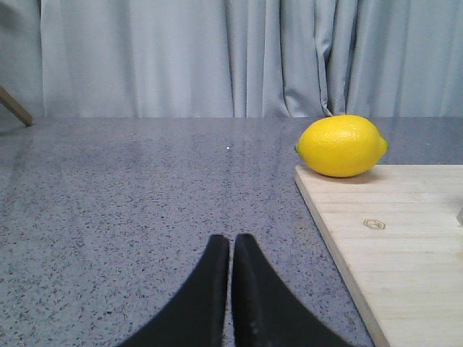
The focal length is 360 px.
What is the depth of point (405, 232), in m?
0.286
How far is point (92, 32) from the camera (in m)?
0.666
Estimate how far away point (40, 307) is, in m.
0.233
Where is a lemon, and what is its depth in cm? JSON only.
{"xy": [341, 146], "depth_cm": 35.7}
